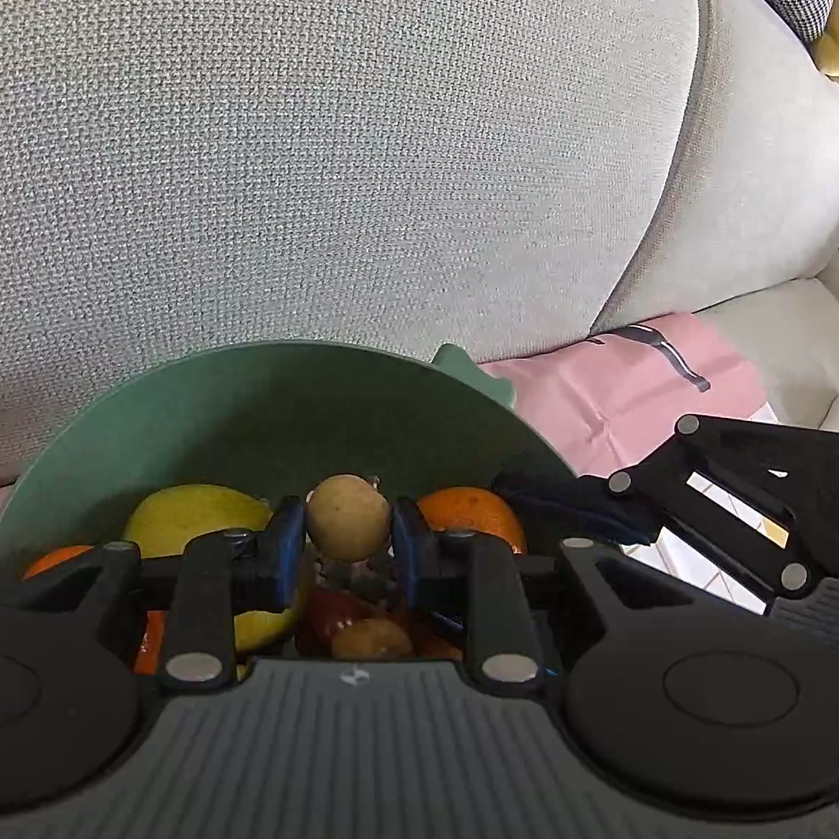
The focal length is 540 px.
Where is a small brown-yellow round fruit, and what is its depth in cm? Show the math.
Pixel: (349, 515)
Edges: (347, 474), (347, 561)
Apparent size = 561 - 474 = 87 px
Actual size ≈ 2.3 cm
Depth = focal length × actual size / apparent size = 540 × 2.3 / 87 = 14.3 cm
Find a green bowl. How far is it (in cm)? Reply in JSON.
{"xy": [272, 417], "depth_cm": 18.5}
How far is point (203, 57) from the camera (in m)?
0.135
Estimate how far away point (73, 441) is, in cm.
13.4
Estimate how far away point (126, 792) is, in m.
0.038
